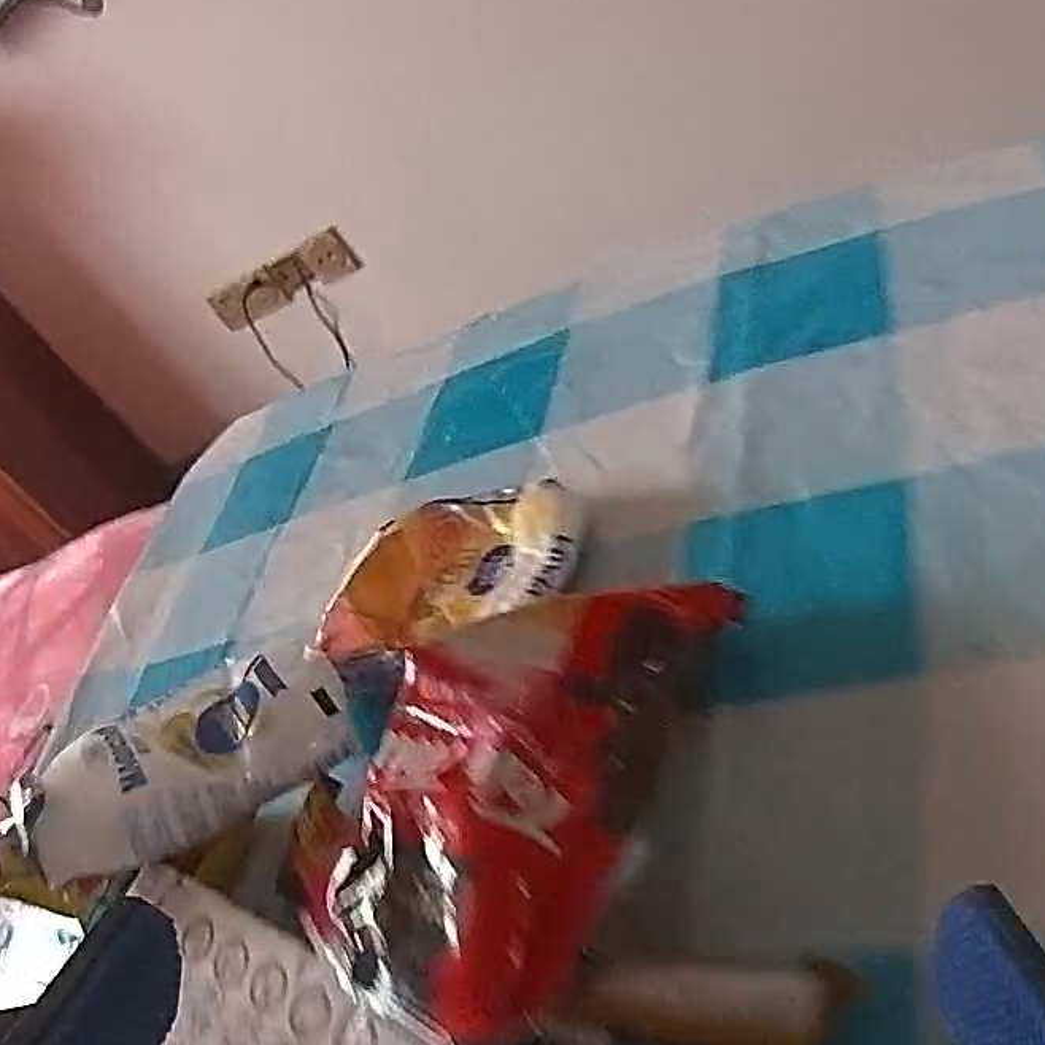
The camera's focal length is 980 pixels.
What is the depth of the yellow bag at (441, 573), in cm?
27.2
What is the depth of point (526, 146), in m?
1.303
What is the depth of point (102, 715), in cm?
35.0
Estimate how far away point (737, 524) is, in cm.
23.0
